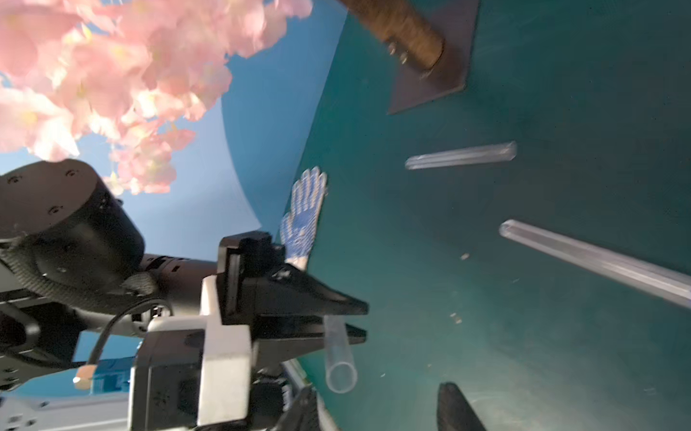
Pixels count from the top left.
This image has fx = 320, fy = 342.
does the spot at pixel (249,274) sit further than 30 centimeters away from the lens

nope

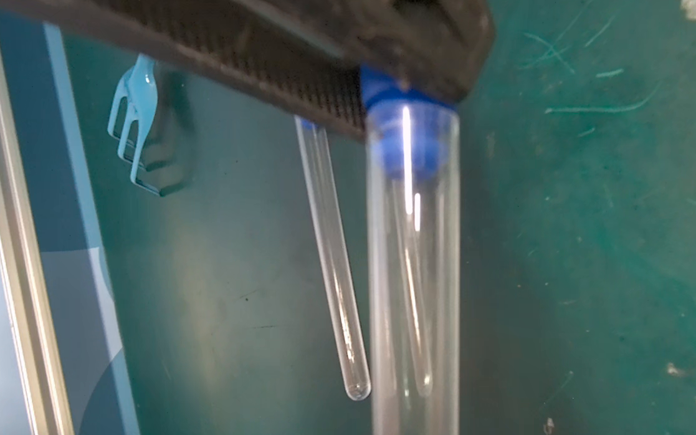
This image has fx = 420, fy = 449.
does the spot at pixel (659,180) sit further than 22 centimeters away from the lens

nope

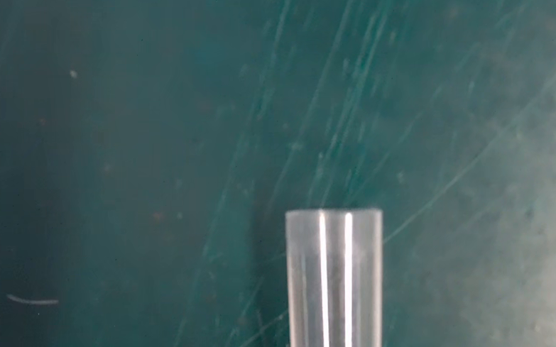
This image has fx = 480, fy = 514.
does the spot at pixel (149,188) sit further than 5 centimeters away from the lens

yep

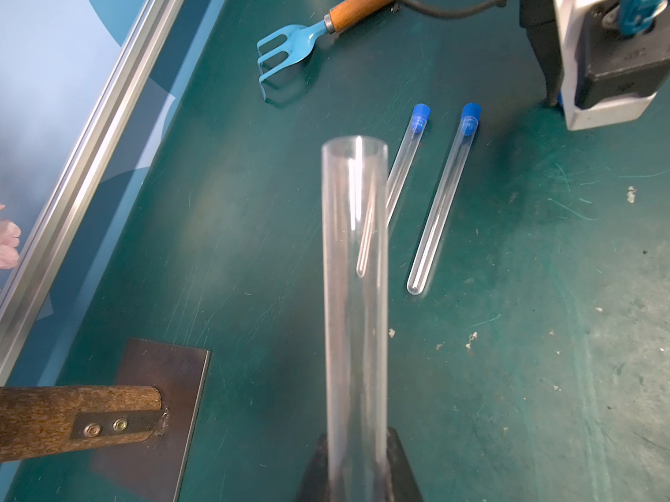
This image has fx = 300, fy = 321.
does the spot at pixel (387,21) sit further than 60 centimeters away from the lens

nope

